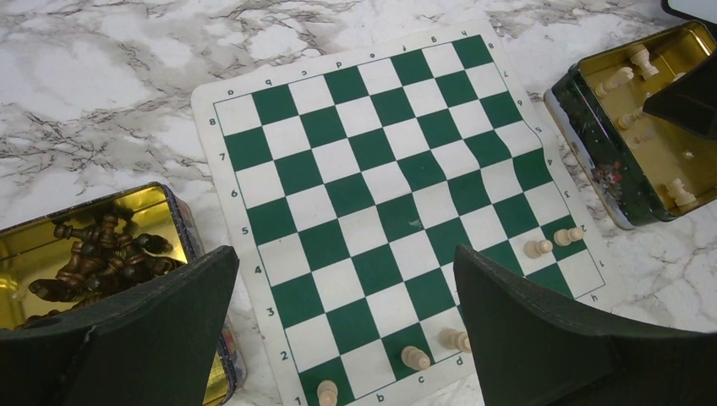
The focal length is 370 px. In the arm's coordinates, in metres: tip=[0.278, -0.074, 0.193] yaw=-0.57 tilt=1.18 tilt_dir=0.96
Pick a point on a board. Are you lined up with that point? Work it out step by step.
Board: at (380, 145)
Where the gripper would land if it went straight down: (329, 290)
Error right in the picture ≈ 0.046 m
Error up in the picture ≈ 0.139 m
Picture right, in the arm's axes = (cos(yaw), sin(yaw)) = (cos(-0.57), sin(-0.57)) = (0.842, -0.540)
Picture up, in the arm's axes = (-sin(yaw), cos(yaw)) = (0.540, 0.842)
Move = error right × picture right + error up × picture up = 0.046 × (0.842, -0.540) + 0.139 × (0.540, 0.842) = (0.114, 0.092) m
Target = tip + move = (0.278, -0.074) + (0.114, 0.092) = (0.392, 0.018) m
Length of the move = √(0.114² + 0.092²) = 0.146 m
Lined up (within 0.02 m)? 0.146 ≥ 0.02, so no
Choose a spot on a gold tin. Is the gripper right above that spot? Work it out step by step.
Gold tin: at (33, 253)
Where the gripper would land if it went straight down: (329, 290)
Error right in the picture ≈ -0.239 m
Error up in the picture ≈ 0.027 m
Picture right, in the arm's axes = (cos(yaw), sin(yaw)) = (cos(-0.57), sin(-0.57)) = (0.842, -0.540)
Picture up, in the arm's axes = (-sin(yaw), cos(yaw)) = (0.540, 0.842)
Move = error right × picture right + error up × picture up = -0.239 × (0.842, -0.540) + 0.027 × (0.540, 0.842) = (-0.187, 0.152) m
Target = tip + move = (0.278, -0.074) + (-0.187, 0.152) = (0.091, 0.078) m
Length of the move = √((-0.187)² + 0.152²) = 0.241 m
Lined up (within 0.02 m)? 0.241 ≥ 0.02, so no
